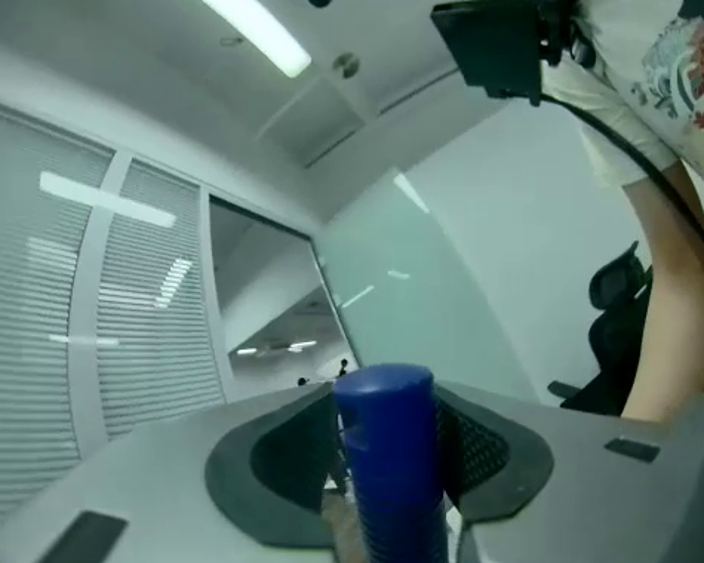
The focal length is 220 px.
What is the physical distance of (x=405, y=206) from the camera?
159.3cm

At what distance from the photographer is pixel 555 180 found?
1.198m

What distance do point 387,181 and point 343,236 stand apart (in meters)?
0.573

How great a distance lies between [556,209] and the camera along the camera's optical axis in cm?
118.9

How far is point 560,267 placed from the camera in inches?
45.22

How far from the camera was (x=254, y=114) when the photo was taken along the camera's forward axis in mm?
1944

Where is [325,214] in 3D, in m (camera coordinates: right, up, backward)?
(-0.306, 0.754, -2.444)

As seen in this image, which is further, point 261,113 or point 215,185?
point 261,113

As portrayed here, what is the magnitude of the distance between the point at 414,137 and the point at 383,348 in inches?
86.35

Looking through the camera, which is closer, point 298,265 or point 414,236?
point 414,236

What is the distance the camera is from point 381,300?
61.87 inches

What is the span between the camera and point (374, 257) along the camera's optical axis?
1.642 meters

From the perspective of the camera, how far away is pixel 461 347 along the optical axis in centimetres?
130.4

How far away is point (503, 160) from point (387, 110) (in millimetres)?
1644

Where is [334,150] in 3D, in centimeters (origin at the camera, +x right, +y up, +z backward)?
(-25.3, 165.6, -258.4)

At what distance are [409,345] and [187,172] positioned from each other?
1.717 metres

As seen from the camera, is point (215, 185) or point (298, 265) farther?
point (298, 265)
